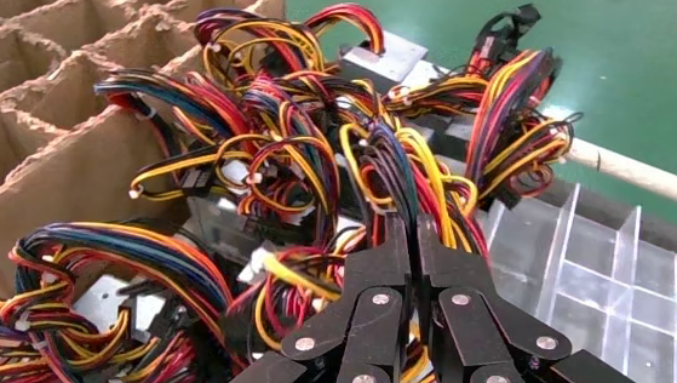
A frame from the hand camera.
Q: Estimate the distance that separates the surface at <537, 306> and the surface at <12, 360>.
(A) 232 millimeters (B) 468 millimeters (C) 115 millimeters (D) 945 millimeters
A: B
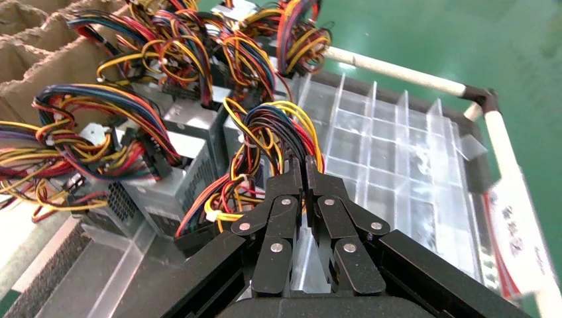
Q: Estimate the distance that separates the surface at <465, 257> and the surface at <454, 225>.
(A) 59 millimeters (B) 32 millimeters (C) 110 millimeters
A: A
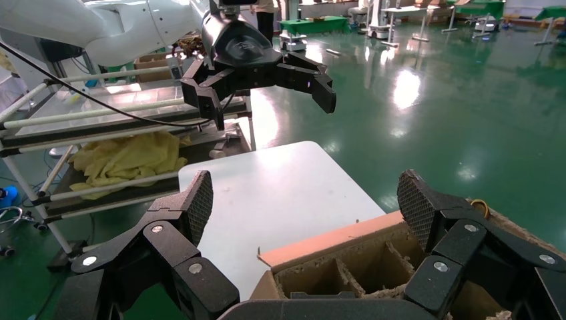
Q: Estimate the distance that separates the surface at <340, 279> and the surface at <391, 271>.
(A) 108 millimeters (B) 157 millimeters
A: A
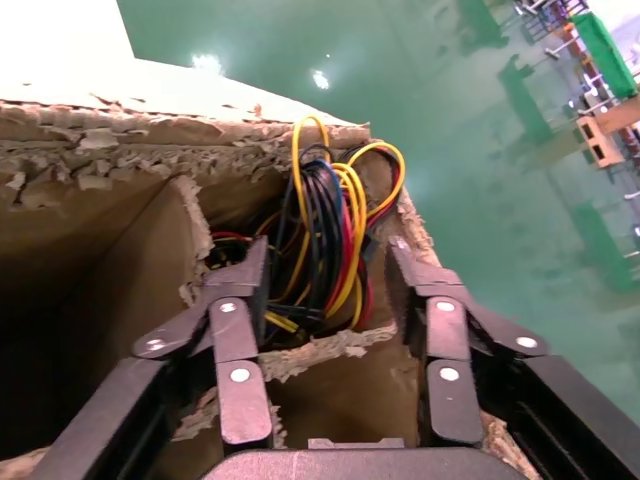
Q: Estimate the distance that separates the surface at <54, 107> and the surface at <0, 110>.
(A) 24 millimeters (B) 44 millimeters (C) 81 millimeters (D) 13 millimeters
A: D
